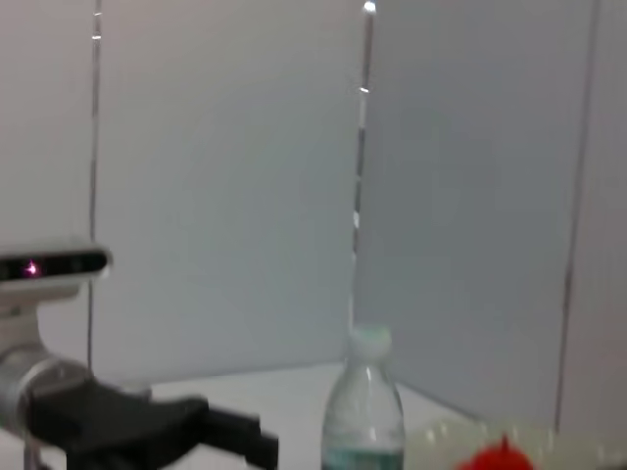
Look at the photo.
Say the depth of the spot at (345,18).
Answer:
89.2 cm.
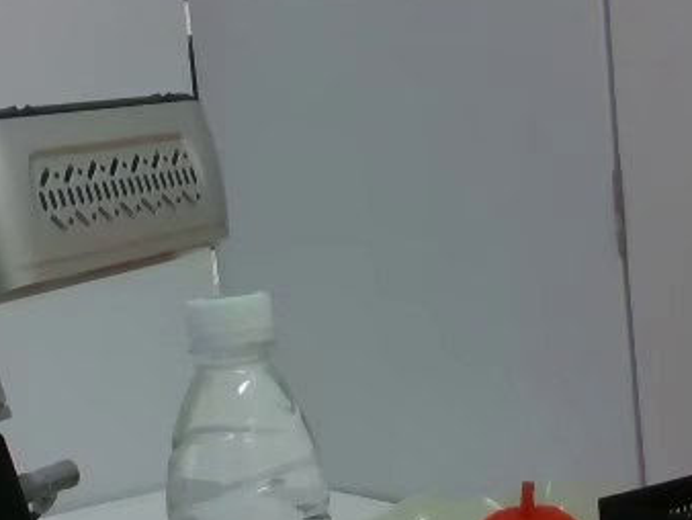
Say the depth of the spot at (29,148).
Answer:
28.4 cm.
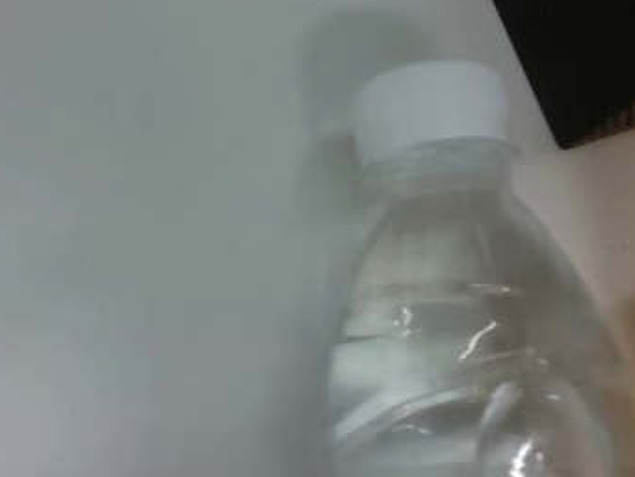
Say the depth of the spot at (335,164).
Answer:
25.7 cm.
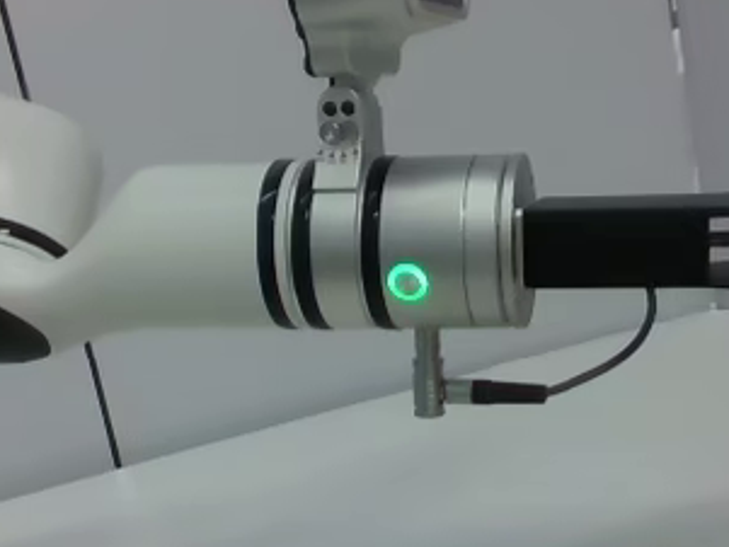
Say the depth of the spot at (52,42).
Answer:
81.9 cm.
